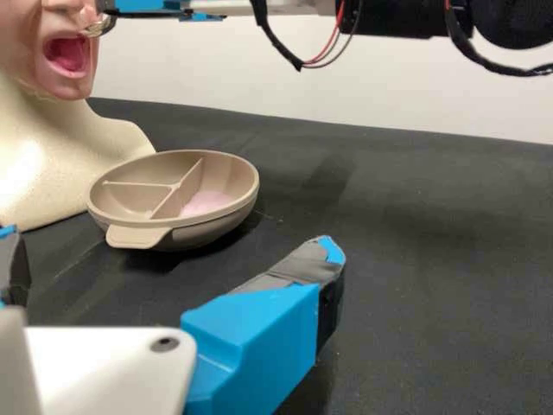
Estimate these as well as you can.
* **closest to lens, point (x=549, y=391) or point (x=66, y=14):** point (x=549, y=391)
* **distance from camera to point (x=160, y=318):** 29.2 centimeters
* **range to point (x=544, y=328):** 27.3 centimeters
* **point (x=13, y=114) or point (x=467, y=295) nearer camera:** point (x=467, y=295)
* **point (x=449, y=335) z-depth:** 27.0 centimeters
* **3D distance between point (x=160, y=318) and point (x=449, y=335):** 21.3 centimeters
